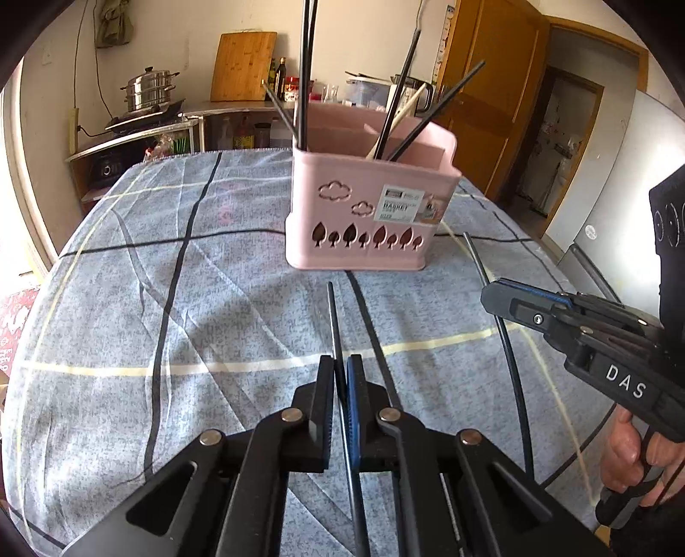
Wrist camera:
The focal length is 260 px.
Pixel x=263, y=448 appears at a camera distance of 2.4 in.
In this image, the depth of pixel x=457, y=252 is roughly 11.8 in.
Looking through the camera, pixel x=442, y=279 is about 10.2 in away.
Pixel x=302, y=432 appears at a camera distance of 2.9 in.
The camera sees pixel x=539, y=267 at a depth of 12.6 in.
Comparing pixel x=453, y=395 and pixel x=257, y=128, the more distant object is pixel x=257, y=128.
